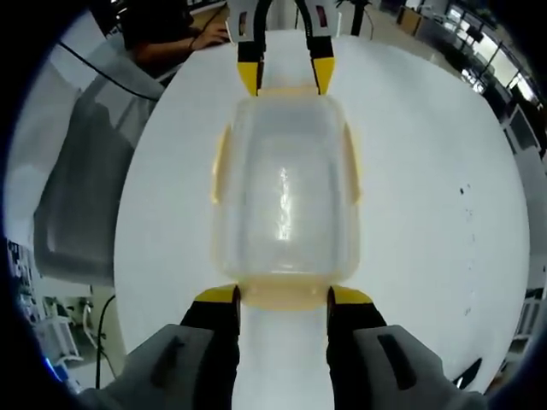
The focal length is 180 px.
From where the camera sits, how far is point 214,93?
25.8 cm

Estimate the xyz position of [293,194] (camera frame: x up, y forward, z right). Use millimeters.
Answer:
(14, 189, 13)

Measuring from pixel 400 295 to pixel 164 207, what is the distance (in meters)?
0.322

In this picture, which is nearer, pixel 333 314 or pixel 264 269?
pixel 333 314

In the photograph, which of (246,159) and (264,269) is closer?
(264,269)

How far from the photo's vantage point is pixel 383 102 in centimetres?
23.4

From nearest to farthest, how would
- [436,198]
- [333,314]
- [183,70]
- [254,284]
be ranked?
[333,314]
[254,284]
[436,198]
[183,70]

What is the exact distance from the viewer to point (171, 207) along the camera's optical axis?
209 mm

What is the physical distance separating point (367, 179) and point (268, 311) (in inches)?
7.50

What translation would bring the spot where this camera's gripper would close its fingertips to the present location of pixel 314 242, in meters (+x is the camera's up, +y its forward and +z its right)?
(0.021, 0.047, 0.022)

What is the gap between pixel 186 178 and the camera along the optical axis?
8.58 inches

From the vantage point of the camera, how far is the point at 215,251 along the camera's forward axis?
0.192 metres

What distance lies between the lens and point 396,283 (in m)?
0.169

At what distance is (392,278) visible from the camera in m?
0.171

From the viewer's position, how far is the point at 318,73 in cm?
13.1

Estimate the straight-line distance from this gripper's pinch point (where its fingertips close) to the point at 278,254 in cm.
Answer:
5.2

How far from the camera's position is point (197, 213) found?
20.5 centimetres

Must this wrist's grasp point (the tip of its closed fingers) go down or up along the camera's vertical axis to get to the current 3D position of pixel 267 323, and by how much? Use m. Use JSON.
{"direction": "down", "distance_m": 0.071}

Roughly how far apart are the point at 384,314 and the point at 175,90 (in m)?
0.523

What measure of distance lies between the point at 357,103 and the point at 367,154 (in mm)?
98

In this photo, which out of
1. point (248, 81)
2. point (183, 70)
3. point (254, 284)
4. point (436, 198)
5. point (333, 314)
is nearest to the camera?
point (333, 314)

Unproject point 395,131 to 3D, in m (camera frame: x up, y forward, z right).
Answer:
(0.117, 0.218, 0.174)

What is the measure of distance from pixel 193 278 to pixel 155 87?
0.416 meters

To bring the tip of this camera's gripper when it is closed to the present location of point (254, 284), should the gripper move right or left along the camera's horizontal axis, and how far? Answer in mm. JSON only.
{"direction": "left", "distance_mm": 29}

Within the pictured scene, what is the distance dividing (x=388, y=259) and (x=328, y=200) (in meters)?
0.100

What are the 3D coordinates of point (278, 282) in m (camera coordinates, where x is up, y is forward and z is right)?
(-0.049, 0.113, -0.002)
